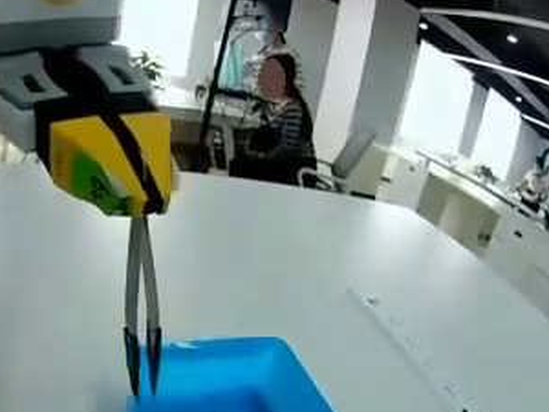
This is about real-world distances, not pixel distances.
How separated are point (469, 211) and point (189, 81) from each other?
3131mm

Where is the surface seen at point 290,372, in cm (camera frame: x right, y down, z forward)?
(1.5, 11.9, 26.3)

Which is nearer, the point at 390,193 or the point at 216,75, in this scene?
the point at 216,75

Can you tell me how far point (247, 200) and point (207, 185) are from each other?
0.091 metres

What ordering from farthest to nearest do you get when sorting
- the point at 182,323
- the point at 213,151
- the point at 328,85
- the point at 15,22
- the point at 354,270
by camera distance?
the point at 328,85
the point at 213,151
the point at 354,270
the point at 182,323
the point at 15,22

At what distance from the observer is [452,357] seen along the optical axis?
17.10 inches

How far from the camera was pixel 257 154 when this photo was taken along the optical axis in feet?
7.981

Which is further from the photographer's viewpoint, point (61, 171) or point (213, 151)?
point (213, 151)

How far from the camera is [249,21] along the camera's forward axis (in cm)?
188.6

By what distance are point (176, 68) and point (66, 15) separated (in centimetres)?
422.5

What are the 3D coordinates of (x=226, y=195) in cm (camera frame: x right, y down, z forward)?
(-9.3, -2.2, 75.1)

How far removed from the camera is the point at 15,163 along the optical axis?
646mm

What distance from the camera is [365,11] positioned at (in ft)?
12.963

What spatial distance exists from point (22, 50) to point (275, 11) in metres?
1.841

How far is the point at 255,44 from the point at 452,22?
3696 mm

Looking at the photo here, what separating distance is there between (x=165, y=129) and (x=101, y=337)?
21.9cm

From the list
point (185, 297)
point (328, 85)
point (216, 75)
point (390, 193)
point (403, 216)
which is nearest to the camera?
point (185, 297)

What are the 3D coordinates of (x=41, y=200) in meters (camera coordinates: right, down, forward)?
(-0.347, -0.020, 0.510)

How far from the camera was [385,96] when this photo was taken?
13.988 ft

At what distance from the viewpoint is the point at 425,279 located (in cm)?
65.1

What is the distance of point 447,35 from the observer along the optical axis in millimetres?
4748

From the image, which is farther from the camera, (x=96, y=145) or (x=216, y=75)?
(x=216, y=75)

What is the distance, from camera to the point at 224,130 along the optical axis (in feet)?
7.736
